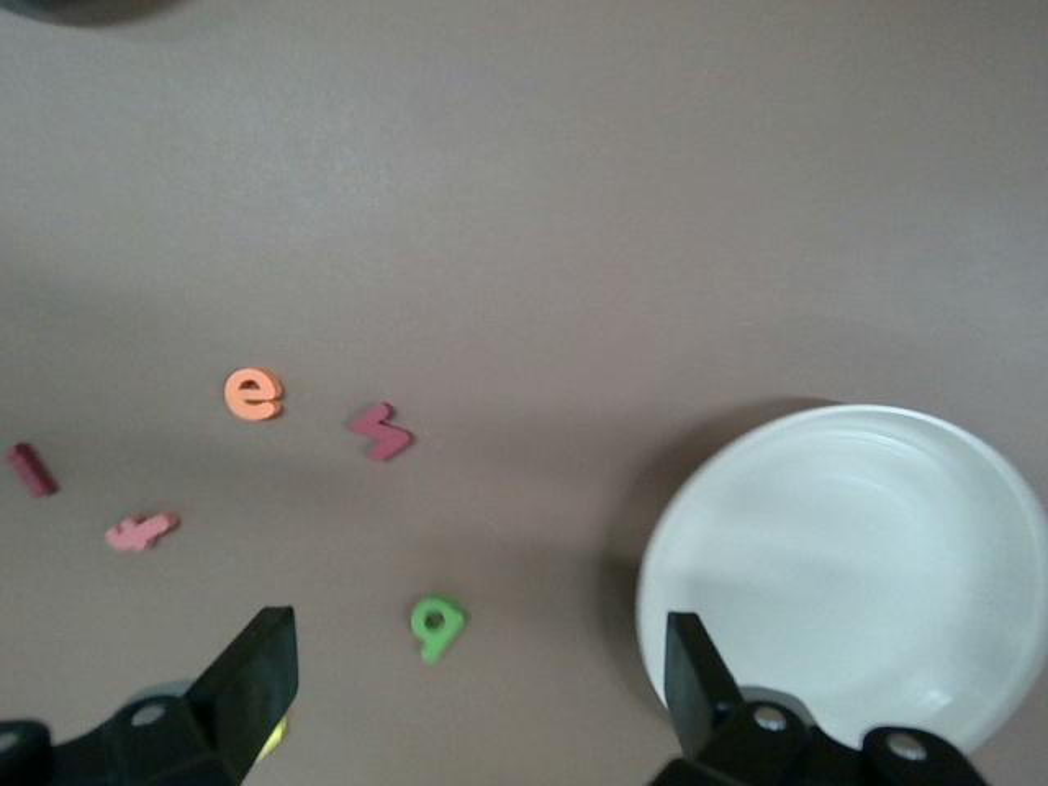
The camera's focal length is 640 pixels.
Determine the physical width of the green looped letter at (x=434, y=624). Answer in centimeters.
~2.7 centimeters.
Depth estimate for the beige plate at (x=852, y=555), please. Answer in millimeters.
~321 millimeters.
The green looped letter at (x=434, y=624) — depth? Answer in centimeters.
~33.4 centimeters.
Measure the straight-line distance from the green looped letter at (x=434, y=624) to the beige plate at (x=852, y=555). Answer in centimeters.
~21.9 centimeters.
